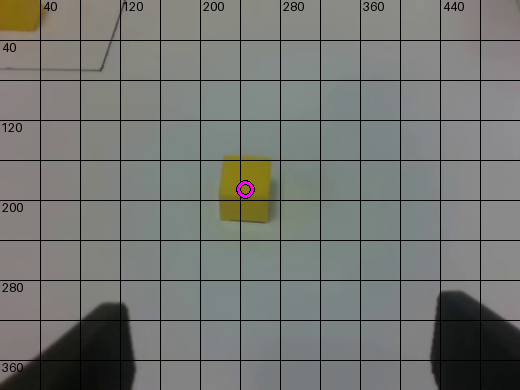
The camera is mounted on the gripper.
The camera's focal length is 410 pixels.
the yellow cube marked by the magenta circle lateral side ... left
